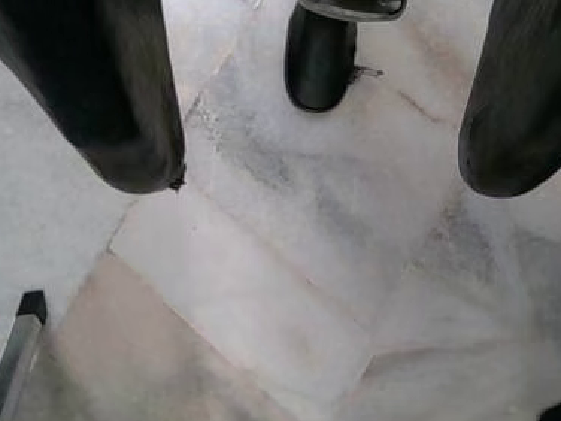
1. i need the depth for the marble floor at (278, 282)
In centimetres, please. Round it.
It's about 64cm away.
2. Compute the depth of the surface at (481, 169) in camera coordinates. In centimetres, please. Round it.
The surface at (481, 169) sits about 10cm away.
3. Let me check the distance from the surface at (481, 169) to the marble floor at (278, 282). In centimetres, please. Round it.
Straight line: 55cm.
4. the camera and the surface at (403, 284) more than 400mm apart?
Yes.
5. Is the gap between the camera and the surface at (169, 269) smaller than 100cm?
Yes.
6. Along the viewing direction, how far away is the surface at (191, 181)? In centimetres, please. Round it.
About 64cm.
